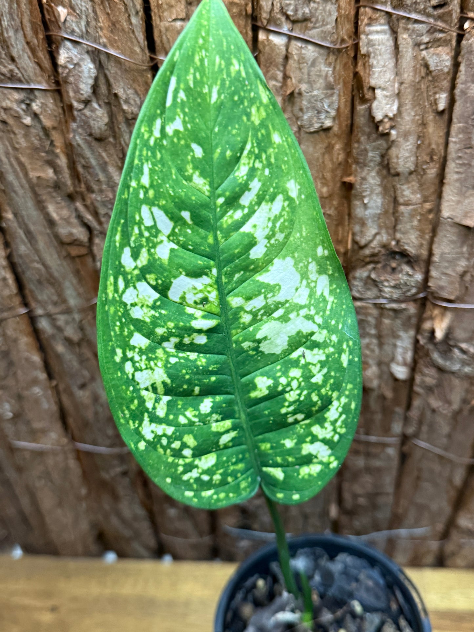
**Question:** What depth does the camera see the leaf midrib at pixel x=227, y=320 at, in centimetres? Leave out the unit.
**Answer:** 22.1

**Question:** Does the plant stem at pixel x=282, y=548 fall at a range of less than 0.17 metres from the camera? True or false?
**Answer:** False.

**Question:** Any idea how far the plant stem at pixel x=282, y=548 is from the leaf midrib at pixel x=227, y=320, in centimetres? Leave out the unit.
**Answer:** 12.0

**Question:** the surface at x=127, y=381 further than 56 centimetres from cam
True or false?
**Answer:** False.

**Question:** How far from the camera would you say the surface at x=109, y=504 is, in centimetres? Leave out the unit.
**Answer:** 38.9

